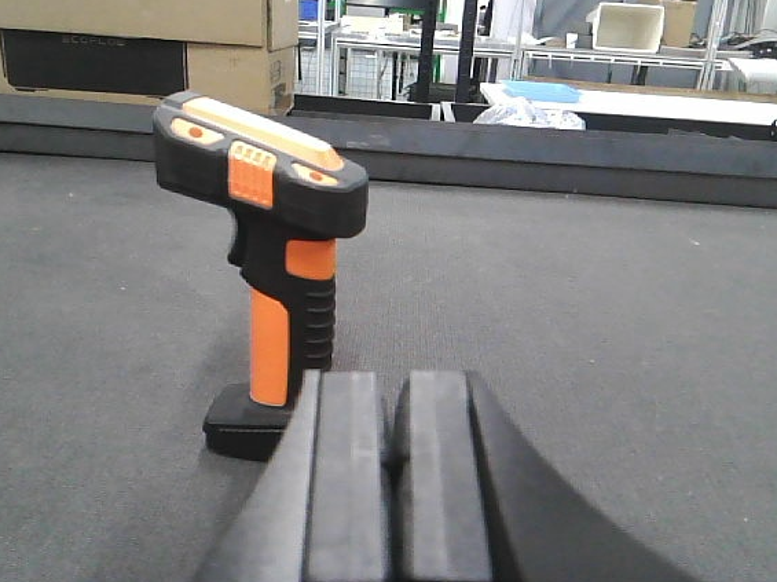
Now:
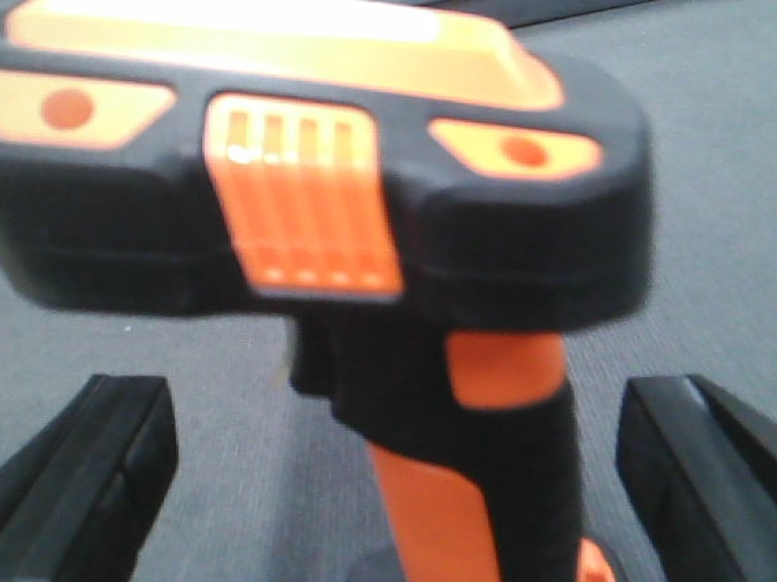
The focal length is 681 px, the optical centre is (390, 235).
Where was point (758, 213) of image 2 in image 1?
[519, 313]
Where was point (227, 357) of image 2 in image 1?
[182, 313]
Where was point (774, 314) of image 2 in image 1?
[495, 355]
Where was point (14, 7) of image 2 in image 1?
[184, 102]
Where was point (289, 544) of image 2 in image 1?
[194, 390]
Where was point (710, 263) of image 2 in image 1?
[478, 328]
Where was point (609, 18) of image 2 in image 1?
[506, 194]
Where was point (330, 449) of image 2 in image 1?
[229, 361]
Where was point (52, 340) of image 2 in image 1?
[74, 284]
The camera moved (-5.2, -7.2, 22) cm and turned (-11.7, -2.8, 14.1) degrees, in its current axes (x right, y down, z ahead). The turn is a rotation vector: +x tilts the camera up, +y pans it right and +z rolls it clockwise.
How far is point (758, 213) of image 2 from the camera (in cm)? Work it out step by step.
Same point in image 1: (519, 313)
Lens distortion: small
Corrected for the turn = (519, 313) rotated by (11.7, 2.8, -14.1) degrees = (552, 136)
Shift in x = 552 - 758 = -206 px
Pixels from centre = 552 - 390 = 162 px
Depth = (focal length * move right - pixels from centre * move ahead) / shift = (681 * (-5.2) - 162 * 22) / (-206) = (-3541.2 - 3564) / (-206) = -7105.2 / (-206) = 34.5 cm
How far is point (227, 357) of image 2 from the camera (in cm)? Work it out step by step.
Same point in image 1: (182, 313)
Lens distortion: small
Corrected for the turn = (182, 313) rotated by (11.7, 2.8, -14.1) degrees = (227, 218)
Shift in y = 218 - 357 = -139 px
Pixels from centre = 218 - 235 = -17 px
Depth = (focal length * move down - pixels from centre * move ahead) / shift = (681 * (-7.2) - (-17) * 22) / (-139) = (-4903.2 - (-374)) / (-139) = -4529.2 / (-139) = 32.6 cm
